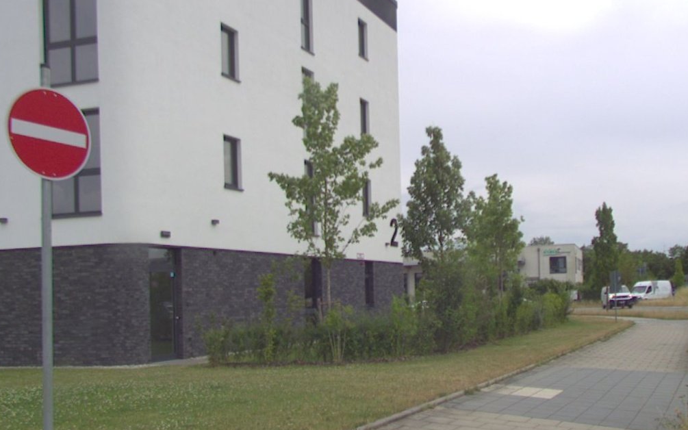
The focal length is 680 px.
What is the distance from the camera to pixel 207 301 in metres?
18.8

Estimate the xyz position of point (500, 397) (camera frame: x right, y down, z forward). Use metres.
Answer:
(2.20, 2.48, 9.30)

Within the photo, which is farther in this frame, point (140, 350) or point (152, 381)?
point (140, 350)

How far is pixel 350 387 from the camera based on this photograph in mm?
9945

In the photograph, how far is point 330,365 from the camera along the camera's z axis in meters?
13.6

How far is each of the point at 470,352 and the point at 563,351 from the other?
7.46ft

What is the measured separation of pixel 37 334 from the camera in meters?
17.0

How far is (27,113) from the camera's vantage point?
467 centimetres

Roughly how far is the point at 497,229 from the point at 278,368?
1619cm

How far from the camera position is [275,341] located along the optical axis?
1436cm

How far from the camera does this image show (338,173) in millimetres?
15649

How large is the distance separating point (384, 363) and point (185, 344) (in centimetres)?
655

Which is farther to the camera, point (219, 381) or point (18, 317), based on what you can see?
point (18, 317)

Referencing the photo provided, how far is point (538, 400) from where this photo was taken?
8986mm

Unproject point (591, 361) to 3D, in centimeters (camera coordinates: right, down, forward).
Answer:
(535, 308, 1438)

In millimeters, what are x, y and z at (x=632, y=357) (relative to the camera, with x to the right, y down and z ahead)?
(6641, 3183, 15263)

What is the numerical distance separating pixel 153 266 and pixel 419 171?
9096 millimetres

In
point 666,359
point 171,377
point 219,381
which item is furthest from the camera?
point 666,359

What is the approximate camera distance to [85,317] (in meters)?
16.6

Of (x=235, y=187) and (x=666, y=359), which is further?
(x=235, y=187)

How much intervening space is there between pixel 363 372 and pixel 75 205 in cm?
908

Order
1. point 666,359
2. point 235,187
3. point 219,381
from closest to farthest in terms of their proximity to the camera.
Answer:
point 219,381 < point 666,359 < point 235,187

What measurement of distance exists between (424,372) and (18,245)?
1125 centimetres
